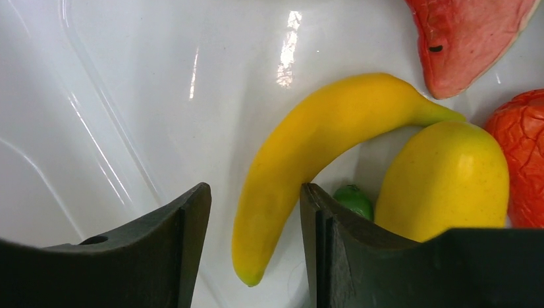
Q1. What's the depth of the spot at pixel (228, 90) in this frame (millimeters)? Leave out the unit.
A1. 169

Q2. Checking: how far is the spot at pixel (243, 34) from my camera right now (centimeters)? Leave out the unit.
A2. 15.9

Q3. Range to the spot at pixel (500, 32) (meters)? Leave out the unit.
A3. 0.119

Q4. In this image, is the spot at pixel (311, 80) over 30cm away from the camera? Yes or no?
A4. No.

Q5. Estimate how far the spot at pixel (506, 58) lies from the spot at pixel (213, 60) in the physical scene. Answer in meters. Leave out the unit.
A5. 0.149

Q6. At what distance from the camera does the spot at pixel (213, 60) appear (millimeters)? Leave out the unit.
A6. 166

